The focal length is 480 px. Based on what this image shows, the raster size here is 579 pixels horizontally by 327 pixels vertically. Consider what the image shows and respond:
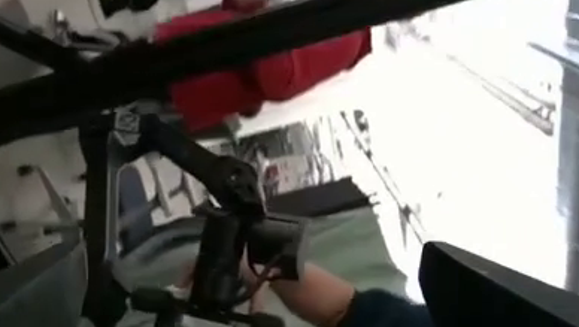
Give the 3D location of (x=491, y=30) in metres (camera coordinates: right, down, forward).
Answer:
(1.310, -0.871, 3.419)

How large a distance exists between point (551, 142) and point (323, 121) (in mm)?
2000

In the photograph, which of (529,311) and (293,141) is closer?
(529,311)

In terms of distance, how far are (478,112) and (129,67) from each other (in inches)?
140.40

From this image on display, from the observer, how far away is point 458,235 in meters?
4.097

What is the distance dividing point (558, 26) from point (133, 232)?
2264mm

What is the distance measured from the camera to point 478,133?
12.208 feet

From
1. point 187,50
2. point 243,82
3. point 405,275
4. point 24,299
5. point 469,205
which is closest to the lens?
point 24,299

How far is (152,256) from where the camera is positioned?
2.361 m

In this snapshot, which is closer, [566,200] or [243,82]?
[243,82]

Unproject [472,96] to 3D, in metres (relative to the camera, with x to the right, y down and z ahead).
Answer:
(1.295, -0.479, 3.711)

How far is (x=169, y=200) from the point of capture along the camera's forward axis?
2.529m

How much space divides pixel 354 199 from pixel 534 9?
1.494 meters

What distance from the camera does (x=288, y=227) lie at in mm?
542

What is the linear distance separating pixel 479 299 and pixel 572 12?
264.8cm

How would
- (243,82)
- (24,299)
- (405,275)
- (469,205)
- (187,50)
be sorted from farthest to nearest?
(469,205)
(405,275)
(243,82)
(187,50)
(24,299)

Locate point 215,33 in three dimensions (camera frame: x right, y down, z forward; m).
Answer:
(-0.068, -0.117, 0.435)

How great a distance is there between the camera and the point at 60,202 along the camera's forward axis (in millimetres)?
2483

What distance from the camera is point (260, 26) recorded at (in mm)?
437

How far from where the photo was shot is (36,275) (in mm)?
77

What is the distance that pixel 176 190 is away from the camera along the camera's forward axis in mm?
2567

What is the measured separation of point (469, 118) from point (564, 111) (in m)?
1.181

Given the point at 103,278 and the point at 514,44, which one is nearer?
the point at 103,278
